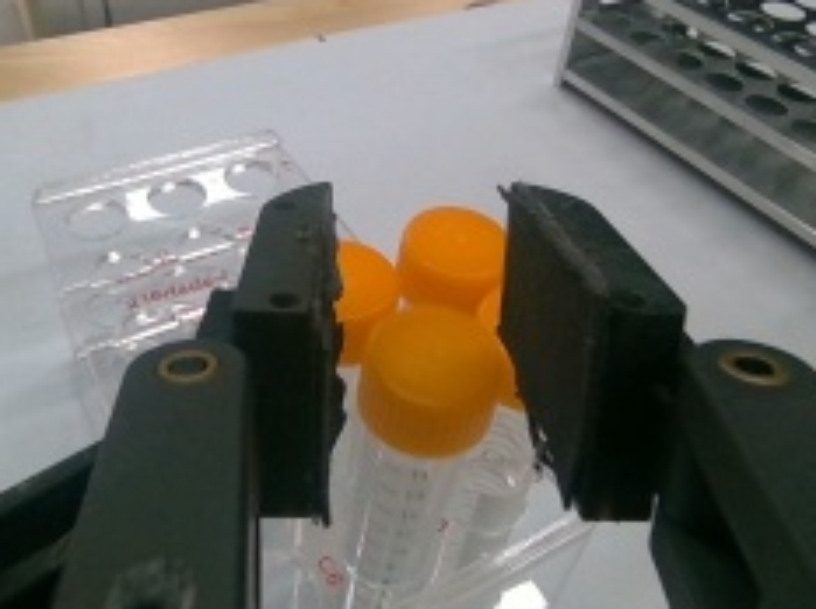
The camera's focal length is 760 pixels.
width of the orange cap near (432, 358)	18 millimetres
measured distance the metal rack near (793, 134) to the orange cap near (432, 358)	283 millimetres
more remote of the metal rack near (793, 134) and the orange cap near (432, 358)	The metal rack
